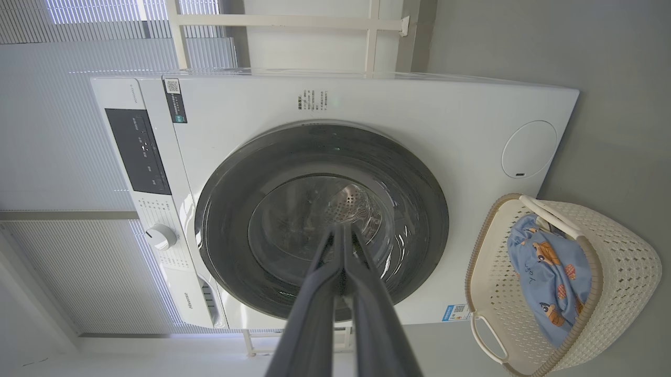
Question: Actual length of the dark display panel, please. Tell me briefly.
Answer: Somewhere around 14.8 cm.

